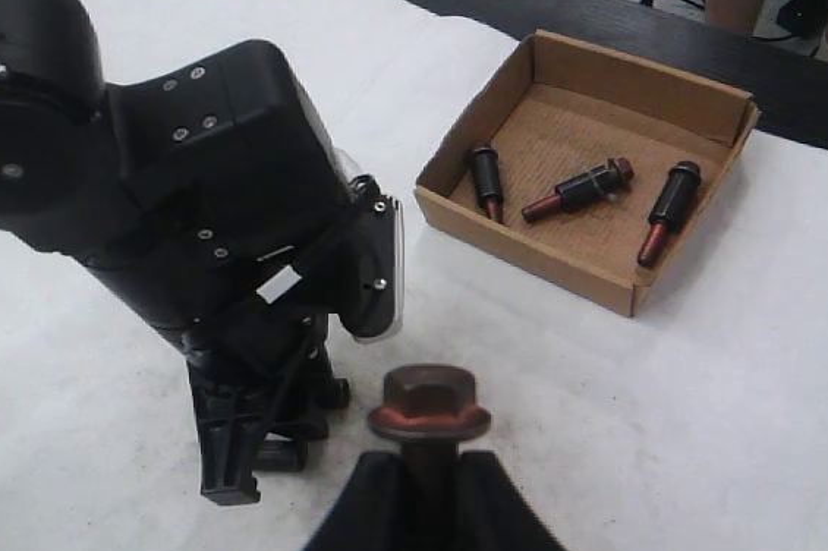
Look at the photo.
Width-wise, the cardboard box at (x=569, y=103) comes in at 16 centimetres.
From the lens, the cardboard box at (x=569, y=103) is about 51 centimetres away.
